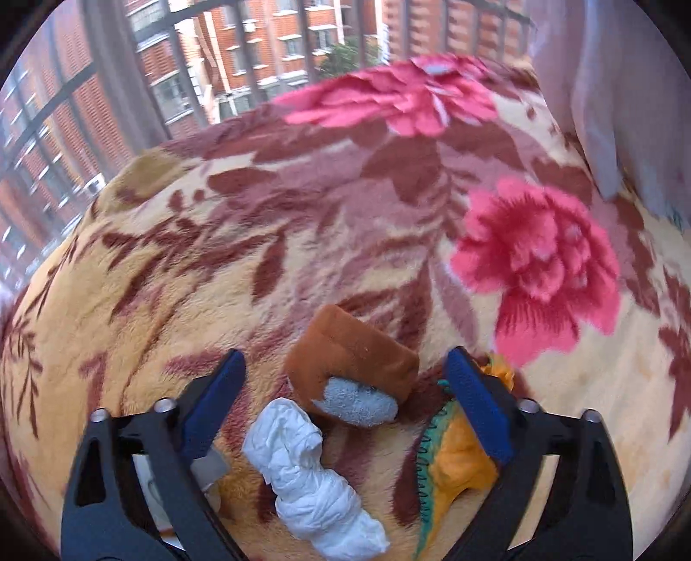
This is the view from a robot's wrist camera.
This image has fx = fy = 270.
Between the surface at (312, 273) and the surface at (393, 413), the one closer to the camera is the surface at (393, 413).
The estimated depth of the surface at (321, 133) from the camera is 10.4 inches.
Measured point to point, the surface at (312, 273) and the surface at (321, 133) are 7.3 inches apart.
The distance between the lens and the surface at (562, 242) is 6.8 inches.
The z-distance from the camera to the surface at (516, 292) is 6.1 inches.
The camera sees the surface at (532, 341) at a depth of 5.4 inches.
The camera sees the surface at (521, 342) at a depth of 5.4 inches.
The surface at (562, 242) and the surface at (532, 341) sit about 4.1 inches from each other.
